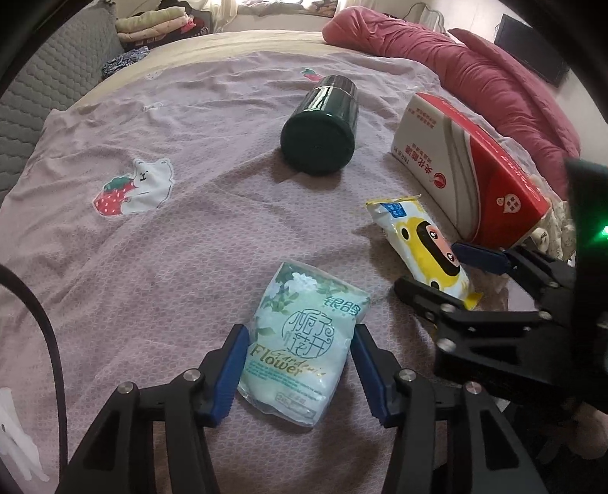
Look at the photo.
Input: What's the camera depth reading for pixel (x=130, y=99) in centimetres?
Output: 28.7
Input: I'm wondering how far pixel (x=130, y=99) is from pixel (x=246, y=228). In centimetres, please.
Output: 40.9
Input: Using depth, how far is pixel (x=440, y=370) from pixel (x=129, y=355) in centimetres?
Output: 16.7
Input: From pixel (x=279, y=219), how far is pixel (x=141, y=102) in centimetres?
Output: 36.6
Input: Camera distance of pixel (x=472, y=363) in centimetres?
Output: 7.4
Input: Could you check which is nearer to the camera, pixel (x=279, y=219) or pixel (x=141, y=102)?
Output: pixel (x=279, y=219)
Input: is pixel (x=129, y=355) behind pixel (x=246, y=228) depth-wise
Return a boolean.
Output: false
